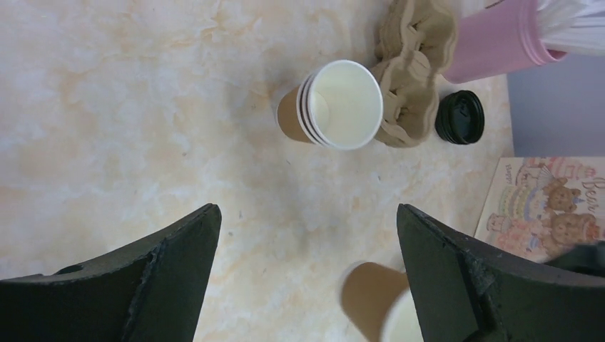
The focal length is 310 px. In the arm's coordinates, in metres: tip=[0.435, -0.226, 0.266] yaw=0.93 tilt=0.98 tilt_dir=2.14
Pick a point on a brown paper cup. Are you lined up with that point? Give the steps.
Brown paper cup: pixel (374, 288)
Where the gripper would land if it went straight down: (211, 191)
Error right in the picture ≈ 0.123 m
Error up in the picture ≈ -0.088 m
Picture right, in the arm's axes = (cos(yaw), sin(yaw)) = (cos(0.93), sin(0.93)) = (0.598, 0.802)
Picture up, in the arm's axes = (-sin(yaw), cos(yaw)) = (-0.802, 0.598)
Move = error right · picture right + error up · picture up = 0.123 · (0.598, 0.802) + (-0.088) · (-0.802, 0.598) = (0.144, 0.046) m
Target = tip + move = (0.435, -0.226) + (0.144, 0.046) = (0.579, -0.180) m
Distance to move = √(0.144² + 0.046²) = 0.151 m
Lined up (within 0.02 m)? 0.151 ≥ 0.02, so no
